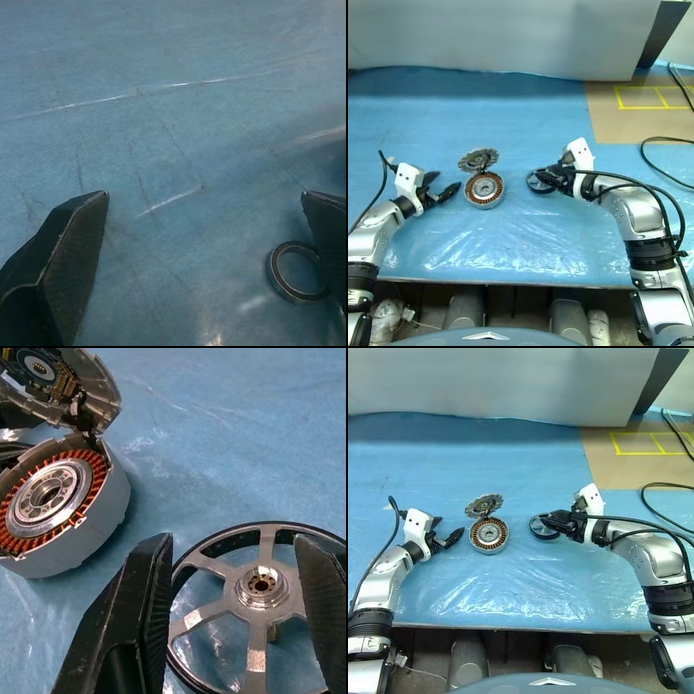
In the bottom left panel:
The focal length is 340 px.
**Question:** How far does the spoked rotor at x=254, y=615 lie from the point of view of this shot?
**Answer:** 12.4 centimeters.

**Question:** Please report the distance between the lens and the motor housing at x=56, y=508.
**Answer:** 18.9 centimeters.

**Question:** How far does the camera sit from the spot at pixel x=338, y=692?
**Answer:** 7.5 centimeters.

**Question:** What's the additional depth of the spot at pixel x=166, y=435 compared with the spot at pixel x=241, y=512?
**Answer:** 6.3 centimeters.

**Question:** Give the depth of the spot at pixel x=345, y=447 relative to the camera.
**Answer:** 18.0 centimeters.

**Question:** Tell me the distance from the camera to the spot at pixel x=4, y=631.
**Answer:** 19.2 centimeters.

**Question:** Seen from the camera, which is farther off, the spot at pixel x=302, y=569 or the spot at pixel x=16, y=667?
**Answer:** The spot at pixel x=16, y=667.

